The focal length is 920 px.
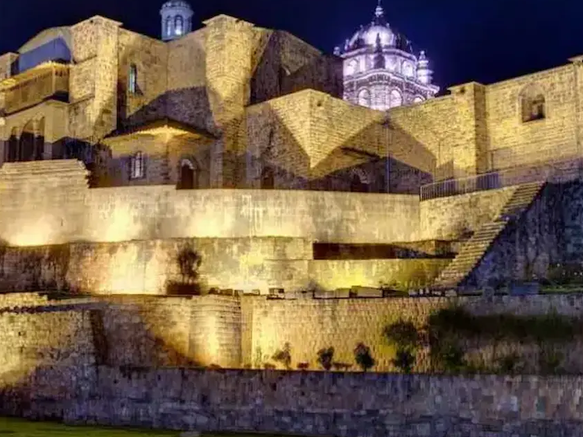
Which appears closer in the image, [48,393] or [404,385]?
[404,385]

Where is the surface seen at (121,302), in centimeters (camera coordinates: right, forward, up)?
(-370, 1978, -184)

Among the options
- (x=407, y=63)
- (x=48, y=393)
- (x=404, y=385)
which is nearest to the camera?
(x=404, y=385)

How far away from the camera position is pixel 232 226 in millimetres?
25230

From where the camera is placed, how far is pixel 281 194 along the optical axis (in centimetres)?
2534

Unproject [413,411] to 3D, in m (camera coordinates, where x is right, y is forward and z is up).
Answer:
(1.89, 14.32, -3.01)

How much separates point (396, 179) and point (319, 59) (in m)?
8.19

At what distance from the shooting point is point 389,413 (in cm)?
1448

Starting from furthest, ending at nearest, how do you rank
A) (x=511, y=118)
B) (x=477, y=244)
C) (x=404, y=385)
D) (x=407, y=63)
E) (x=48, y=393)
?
(x=407, y=63), (x=511, y=118), (x=477, y=244), (x=48, y=393), (x=404, y=385)

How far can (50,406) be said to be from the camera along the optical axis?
18658 millimetres

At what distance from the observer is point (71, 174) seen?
27096 millimetres

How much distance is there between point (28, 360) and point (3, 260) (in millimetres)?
7394

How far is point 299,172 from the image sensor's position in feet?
107

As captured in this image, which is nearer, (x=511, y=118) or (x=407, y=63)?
(x=511, y=118)

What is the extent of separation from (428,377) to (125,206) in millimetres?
13938

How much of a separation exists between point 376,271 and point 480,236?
9.49 ft

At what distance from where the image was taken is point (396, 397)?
1451 centimetres

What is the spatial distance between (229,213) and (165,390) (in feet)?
30.6

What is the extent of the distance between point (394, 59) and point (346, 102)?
102ft

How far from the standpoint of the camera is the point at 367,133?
3455 cm

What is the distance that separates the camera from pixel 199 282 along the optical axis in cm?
2362

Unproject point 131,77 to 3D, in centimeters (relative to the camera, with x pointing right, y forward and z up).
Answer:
(-641, 3640, 567)
